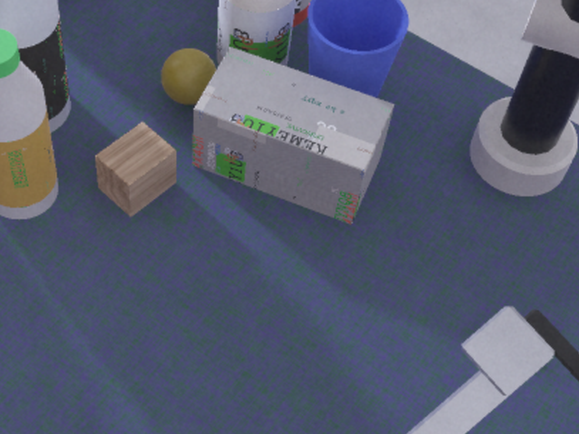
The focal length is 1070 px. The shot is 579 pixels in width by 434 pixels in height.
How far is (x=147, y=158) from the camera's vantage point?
0.746 metres

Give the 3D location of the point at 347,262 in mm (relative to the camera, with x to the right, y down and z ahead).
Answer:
(41, 32, 762)

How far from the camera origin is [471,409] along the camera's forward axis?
1.230ft

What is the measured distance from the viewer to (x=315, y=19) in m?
0.788

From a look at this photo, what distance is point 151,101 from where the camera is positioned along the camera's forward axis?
826 mm

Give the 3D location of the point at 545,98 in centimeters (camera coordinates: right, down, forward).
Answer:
(17.3, -8.0, 73.6)

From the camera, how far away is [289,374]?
0.709 meters

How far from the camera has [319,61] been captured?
30.63 inches

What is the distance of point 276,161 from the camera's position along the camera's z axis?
0.753 meters

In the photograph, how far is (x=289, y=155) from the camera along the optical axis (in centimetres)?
74.2

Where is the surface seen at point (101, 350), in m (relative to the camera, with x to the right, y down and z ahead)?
(-0.125, 0.089, 0.706)

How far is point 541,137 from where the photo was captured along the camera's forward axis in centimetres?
76.9
